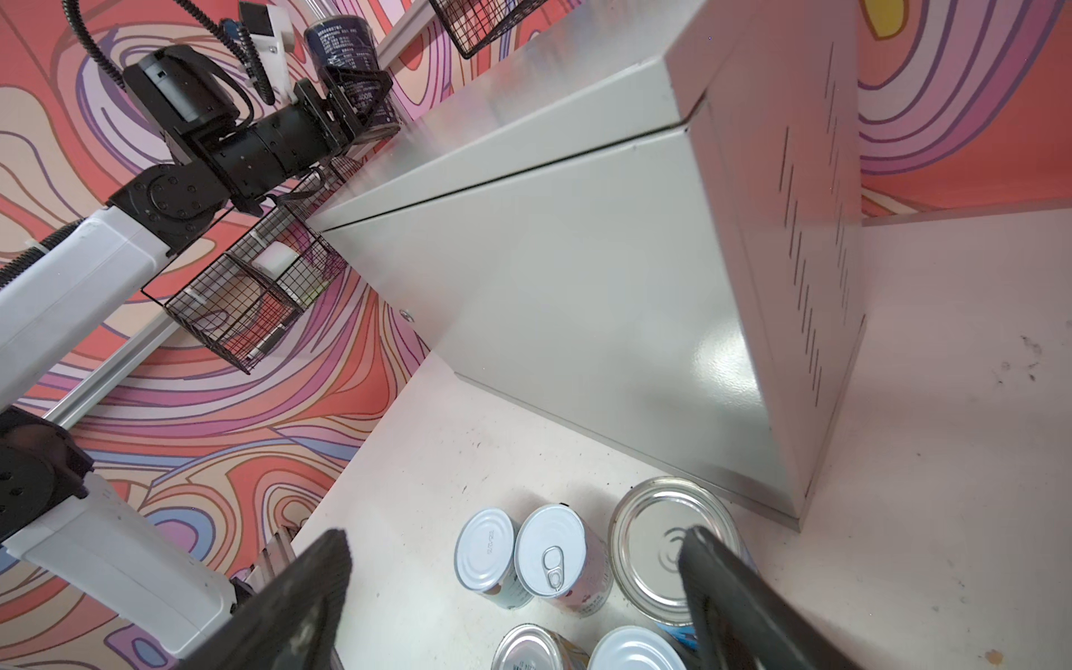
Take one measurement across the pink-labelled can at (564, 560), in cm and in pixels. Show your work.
Real span ≈ 7.2 cm
Edge pixels: (532, 593), (593, 532)
Apparent span = sqrt((593 - 532)^2 + (593 - 532)^2) = 86 px
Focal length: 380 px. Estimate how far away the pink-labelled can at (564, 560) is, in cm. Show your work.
Depth = focal length * real span / apparent span = 380 * 7.2 / 86 = 31.8 cm
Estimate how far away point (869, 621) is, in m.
0.25
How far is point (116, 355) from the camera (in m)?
0.55
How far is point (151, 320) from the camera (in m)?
0.58
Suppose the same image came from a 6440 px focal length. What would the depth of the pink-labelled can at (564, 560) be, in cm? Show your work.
Depth = focal length * real span / apparent span = 6440 * 7.2 / 86 = 539.2 cm
